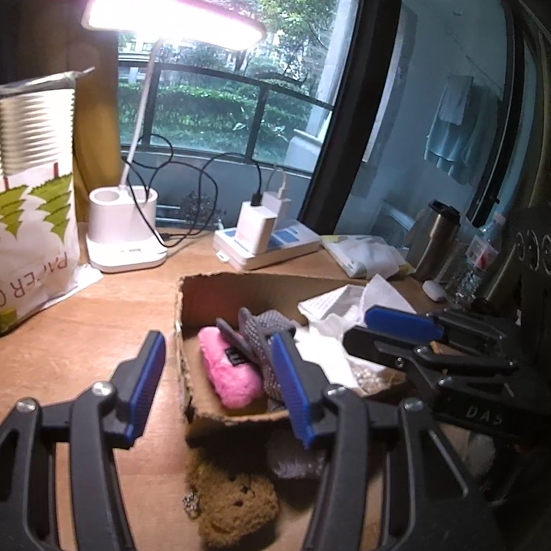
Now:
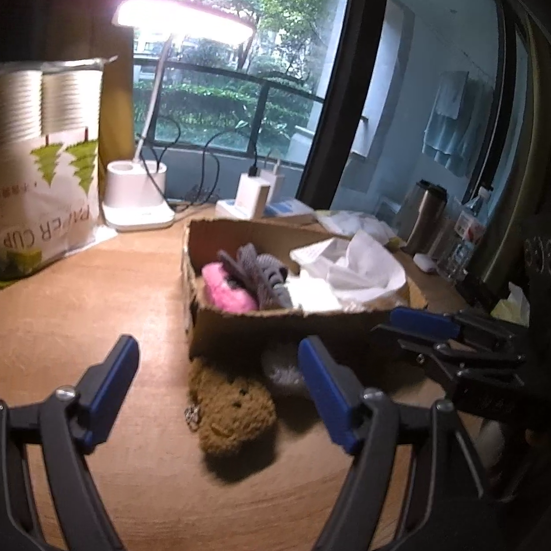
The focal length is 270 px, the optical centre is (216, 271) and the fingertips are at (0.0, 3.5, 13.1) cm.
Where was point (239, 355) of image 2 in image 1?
[240, 448]
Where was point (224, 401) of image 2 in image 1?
[225, 500]
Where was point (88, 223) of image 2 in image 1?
[67, 270]
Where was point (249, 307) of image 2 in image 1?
[253, 387]
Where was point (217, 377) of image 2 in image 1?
[217, 475]
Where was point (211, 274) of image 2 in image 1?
[209, 344]
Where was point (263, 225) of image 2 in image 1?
[269, 275]
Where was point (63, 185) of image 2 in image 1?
[32, 234]
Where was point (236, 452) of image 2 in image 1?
[237, 544]
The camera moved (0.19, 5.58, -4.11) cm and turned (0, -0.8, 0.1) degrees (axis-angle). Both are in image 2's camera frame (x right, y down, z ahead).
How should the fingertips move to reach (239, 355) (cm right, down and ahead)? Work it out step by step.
In image 1: (240, 448)
Lens distortion: too large to triangulate
Estimated depth ≈ 19.6 cm
Right of the camera ≈ 1.7 cm
Down from the camera ≈ 6.4 cm
Offset = (right, down, depth) - fingertips = (1.7, 6.4, 19.6) - (0.0, 3.5, 13.1) = (1.7, 2.9, 6.5) cm
Is that point where the fingertips would close? no
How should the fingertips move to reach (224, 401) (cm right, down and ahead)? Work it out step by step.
In image 1: (225, 500)
Lens distortion: too large to triangulate
Estimated depth ≈ 16.2 cm
Right of the camera ≈ 0.5 cm
Down from the camera ≈ 8.5 cm
Offset = (right, down, depth) - fingertips = (0.5, 8.5, 16.2) - (0.0, 3.5, 13.1) = (0.5, 5.0, 3.1) cm
Is that point where the fingertips would close? no
